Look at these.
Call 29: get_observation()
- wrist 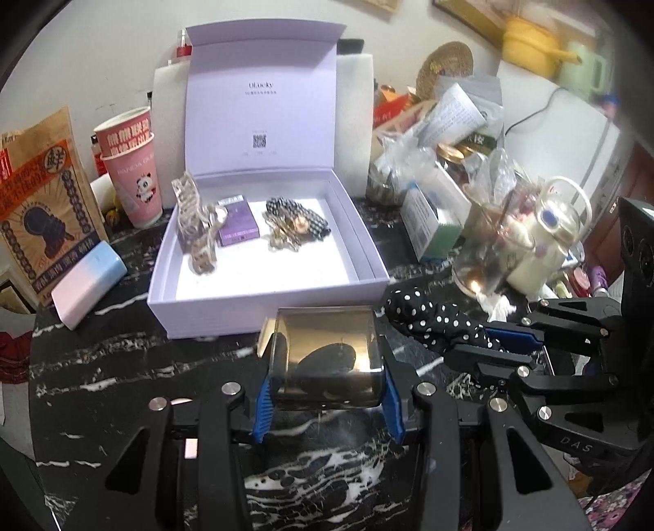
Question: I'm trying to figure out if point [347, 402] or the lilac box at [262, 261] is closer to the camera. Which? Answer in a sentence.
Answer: Comparing how far point [347, 402] and the lilac box at [262, 261] are from the camera, the nearer is point [347, 402].

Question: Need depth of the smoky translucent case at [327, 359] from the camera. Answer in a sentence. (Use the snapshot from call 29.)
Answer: The smoky translucent case at [327, 359] appears at a camera distance of 91mm.

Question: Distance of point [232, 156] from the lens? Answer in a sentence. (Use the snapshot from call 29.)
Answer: The picture puts point [232, 156] at a depth of 317mm.

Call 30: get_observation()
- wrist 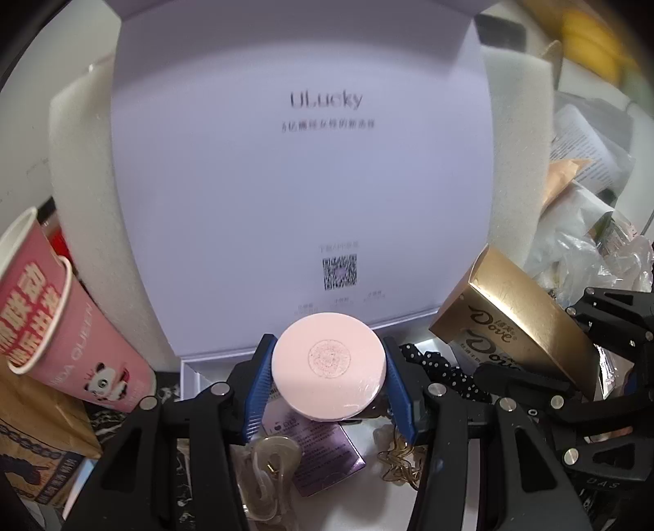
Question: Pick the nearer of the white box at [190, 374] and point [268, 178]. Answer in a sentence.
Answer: In this photo, of the white box at [190, 374] and point [268, 178], the one closer to the camera is point [268, 178].

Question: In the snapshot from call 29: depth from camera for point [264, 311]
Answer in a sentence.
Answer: Point [264, 311] lies at roughly 219mm from the camera.

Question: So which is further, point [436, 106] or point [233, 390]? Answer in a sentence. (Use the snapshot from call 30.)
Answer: Of point [436, 106] and point [233, 390], the more distant from the viewpoint is point [436, 106].

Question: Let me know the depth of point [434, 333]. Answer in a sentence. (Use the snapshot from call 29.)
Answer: From where the picture was taken, point [434, 333] is about 126mm away.

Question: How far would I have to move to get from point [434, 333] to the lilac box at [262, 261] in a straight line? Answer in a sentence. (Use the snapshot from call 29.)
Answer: The lilac box at [262, 261] lies at a distance from point [434, 333] of about 226mm.

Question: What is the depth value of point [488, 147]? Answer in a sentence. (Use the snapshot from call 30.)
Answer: Point [488, 147] sits 123mm from the camera.

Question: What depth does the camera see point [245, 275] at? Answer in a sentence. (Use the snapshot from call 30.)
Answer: The estimated depth of point [245, 275] from the camera is 127mm.

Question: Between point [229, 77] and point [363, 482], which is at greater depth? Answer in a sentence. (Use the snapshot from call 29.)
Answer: Between point [229, 77] and point [363, 482], the one lying at greater depth is point [229, 77].

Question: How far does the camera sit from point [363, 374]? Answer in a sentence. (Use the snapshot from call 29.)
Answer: The range from the camera to point [363, 374] is 88mm.

